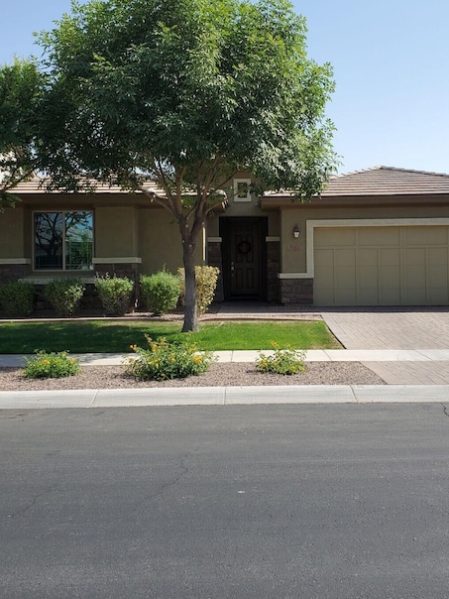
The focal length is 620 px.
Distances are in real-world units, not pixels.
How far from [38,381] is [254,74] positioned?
6.36 metres

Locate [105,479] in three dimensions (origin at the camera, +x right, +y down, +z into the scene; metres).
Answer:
(-1.05, 1.60, 5.67)

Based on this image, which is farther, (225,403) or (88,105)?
(88,105)

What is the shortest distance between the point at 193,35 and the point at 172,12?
2.43ft

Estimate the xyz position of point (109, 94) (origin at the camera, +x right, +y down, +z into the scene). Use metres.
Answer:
(-1.99, -3.55, 10.65)

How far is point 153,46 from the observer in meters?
11.3

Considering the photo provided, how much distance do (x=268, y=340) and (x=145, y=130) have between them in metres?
5.05

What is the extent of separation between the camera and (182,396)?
9.03m

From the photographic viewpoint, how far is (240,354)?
1191 centimetres

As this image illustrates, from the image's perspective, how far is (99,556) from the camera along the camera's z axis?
4.17 metres

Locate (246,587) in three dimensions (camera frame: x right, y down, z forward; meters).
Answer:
(0.13, 1.69, 3.73)

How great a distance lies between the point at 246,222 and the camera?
21607 millimetres

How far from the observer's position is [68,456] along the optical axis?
253 inches

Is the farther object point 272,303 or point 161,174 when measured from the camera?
point 272,303

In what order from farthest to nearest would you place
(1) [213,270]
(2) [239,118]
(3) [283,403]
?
1. (1) [213,270]
2. (2) [239,118]
3. (3) [283,403]

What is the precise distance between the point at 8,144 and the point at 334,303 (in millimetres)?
10639

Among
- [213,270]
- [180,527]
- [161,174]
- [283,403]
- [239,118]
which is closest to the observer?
[180,527]

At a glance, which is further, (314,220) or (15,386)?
(314,220)

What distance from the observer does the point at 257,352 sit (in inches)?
475

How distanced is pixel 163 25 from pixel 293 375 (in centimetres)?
649

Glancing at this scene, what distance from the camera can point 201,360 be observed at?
34.0 ft

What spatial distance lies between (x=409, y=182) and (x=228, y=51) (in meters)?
9.65

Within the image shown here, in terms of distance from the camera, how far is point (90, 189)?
49.0ft
